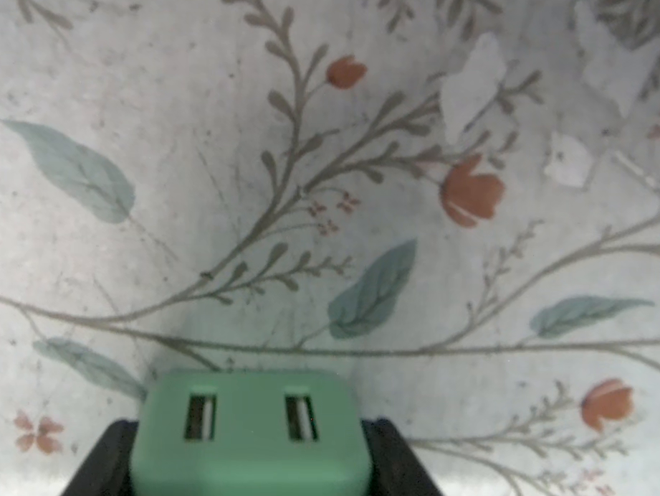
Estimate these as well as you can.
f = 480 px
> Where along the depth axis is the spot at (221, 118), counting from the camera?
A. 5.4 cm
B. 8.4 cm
B
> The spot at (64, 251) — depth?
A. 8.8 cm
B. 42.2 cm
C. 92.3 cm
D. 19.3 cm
A
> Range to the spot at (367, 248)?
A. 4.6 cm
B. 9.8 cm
B
